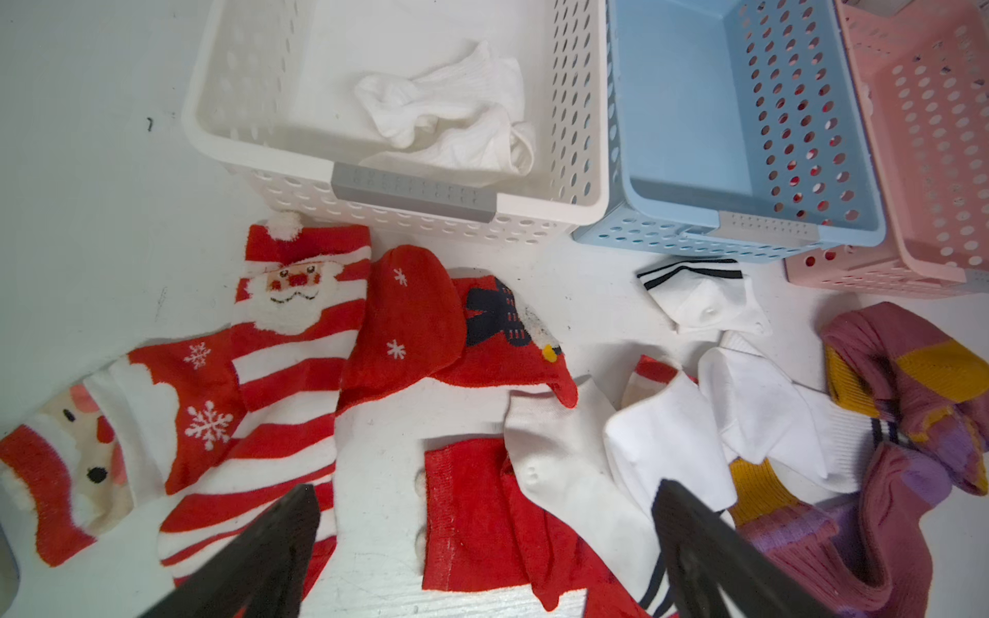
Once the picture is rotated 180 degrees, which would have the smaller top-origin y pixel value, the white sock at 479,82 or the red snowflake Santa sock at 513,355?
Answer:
the red snowflake Santa sock
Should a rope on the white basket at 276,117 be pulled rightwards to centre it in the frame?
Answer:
yes
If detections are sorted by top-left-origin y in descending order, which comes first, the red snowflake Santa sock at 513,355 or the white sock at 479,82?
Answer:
the red snowflake Santa sock
